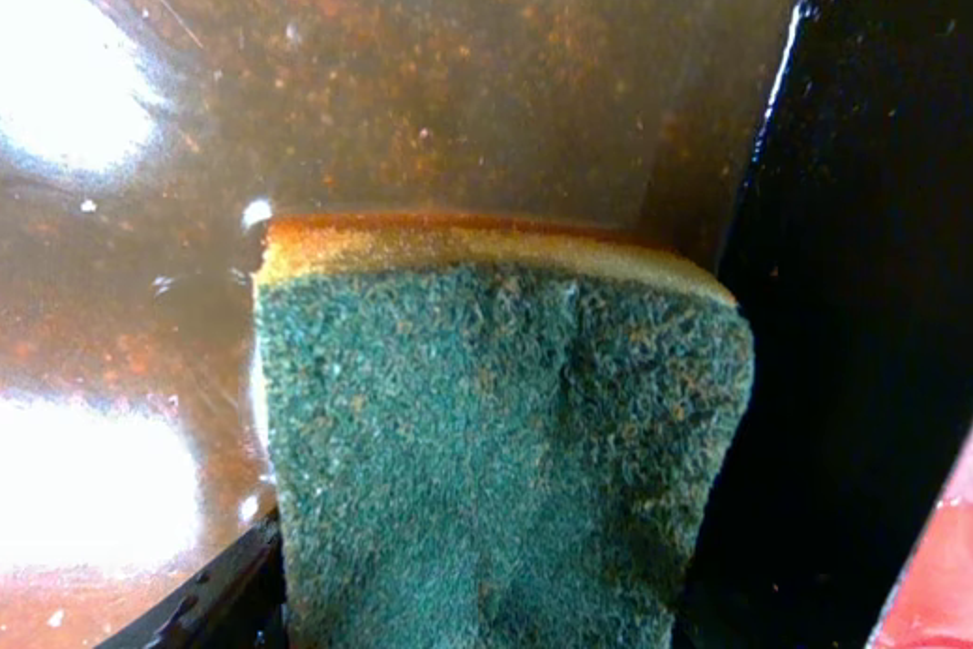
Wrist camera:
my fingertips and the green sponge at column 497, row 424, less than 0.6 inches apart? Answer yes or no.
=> no
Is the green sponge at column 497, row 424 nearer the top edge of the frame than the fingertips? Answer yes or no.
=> yes
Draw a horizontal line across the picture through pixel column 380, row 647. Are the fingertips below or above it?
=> above
